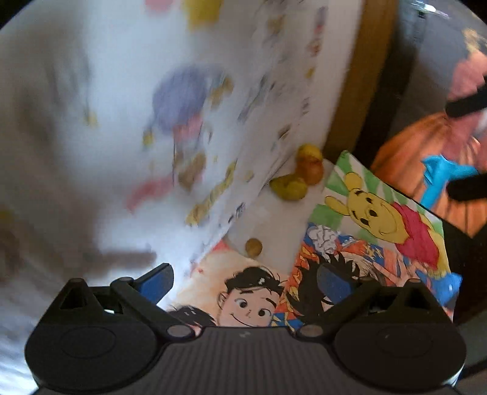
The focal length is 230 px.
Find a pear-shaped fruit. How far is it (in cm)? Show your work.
Pixel: (289, 187)
Edges: (274, 192), (306, 184)
Span in pixels = sqrt((306 - 274)^2 + (192 - 184)^2) = 33 px
Actual span: about 6.3 cm
Distance from the camera = focal length * actual span / span in pixels = 230 * 6.3 / 33 = 43.9 cm
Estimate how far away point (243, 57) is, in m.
0.123
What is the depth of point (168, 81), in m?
0.090
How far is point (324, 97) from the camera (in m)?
0.454
